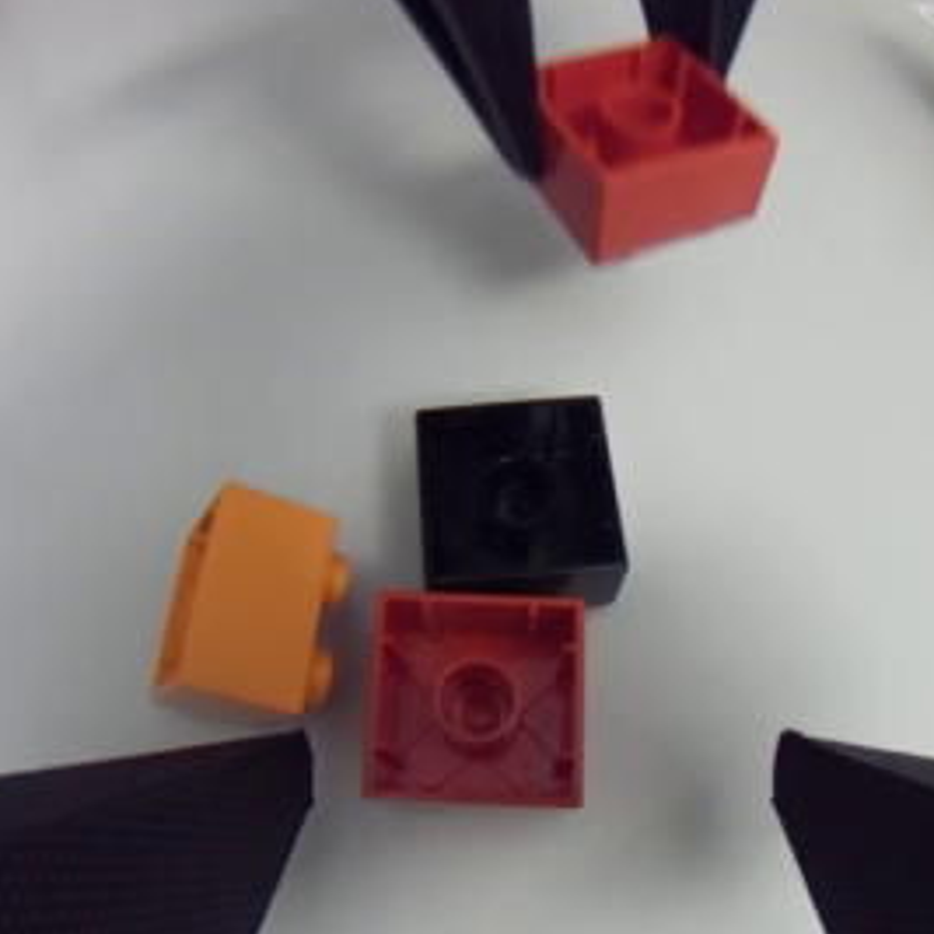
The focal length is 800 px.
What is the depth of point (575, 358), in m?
0.16
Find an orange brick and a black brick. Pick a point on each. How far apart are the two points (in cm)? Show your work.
Orange brick: pixel (253, 596), depth ≈ 10.9 cm
Black brick: pixel (519, 501), depth ≈ 13.0 cm
Offset across the image ≈ 4.0 cm
Depth offset = 13.0 − 10.9 = 2.1 cm
Straight-line distance = √(offset across the image² + depth offset²) = √(4.0² + 2.1²) = 4.5 cm
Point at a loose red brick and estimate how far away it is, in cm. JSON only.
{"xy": [480, 697], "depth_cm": 11.9}
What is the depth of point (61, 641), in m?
0.14
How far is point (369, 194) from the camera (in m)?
0.18
